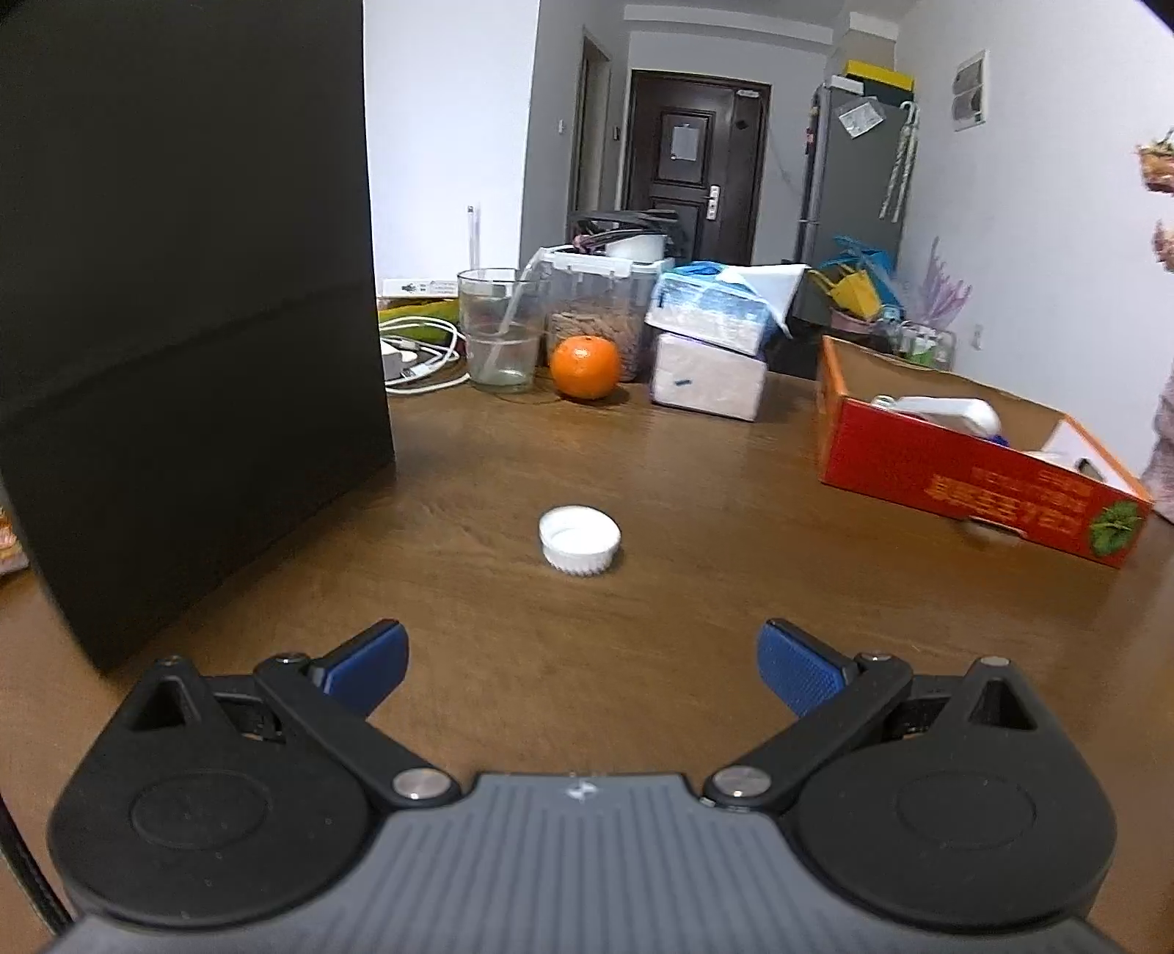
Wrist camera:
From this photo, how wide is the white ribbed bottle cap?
4 centimetres
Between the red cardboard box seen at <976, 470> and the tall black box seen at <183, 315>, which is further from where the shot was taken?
The red cardboard box
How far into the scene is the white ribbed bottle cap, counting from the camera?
28 centimetres
